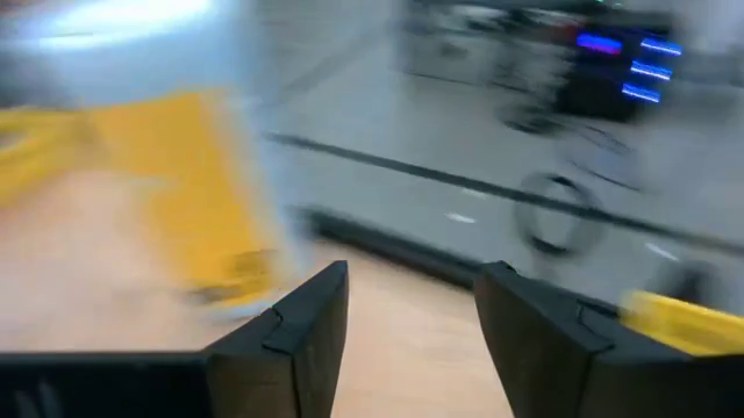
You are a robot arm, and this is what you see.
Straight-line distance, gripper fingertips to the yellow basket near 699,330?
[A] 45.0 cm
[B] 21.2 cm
B
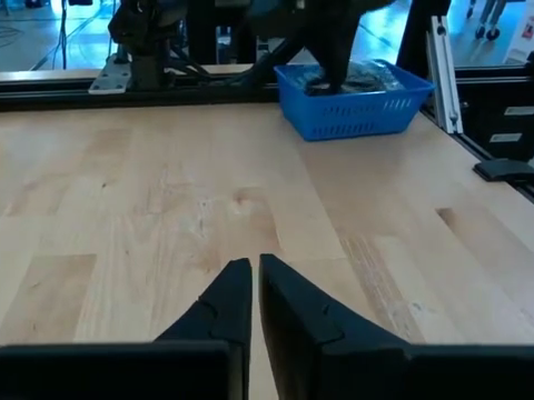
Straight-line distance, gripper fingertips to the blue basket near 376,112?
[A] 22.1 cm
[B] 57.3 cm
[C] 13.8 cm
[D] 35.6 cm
D
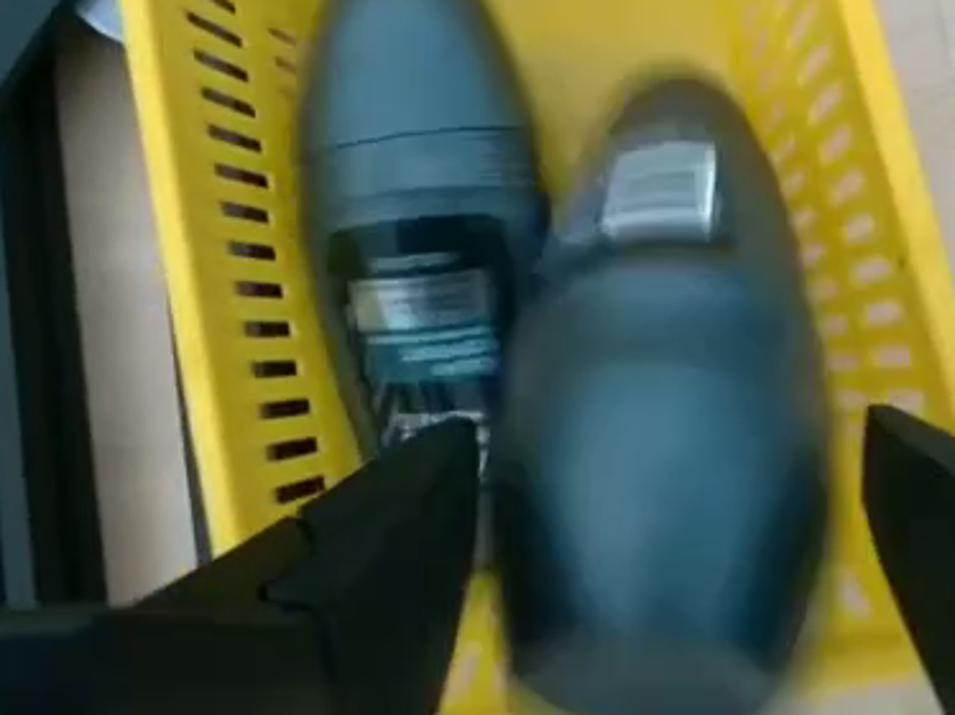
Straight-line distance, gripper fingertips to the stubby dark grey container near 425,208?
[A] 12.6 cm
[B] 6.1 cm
B
